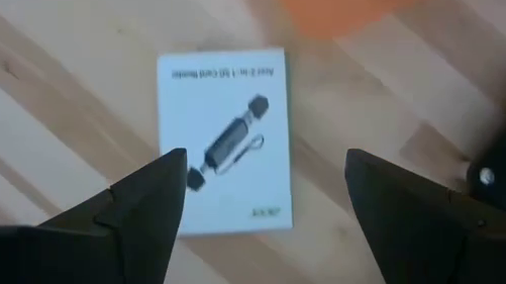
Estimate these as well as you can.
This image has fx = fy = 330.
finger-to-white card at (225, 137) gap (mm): 108
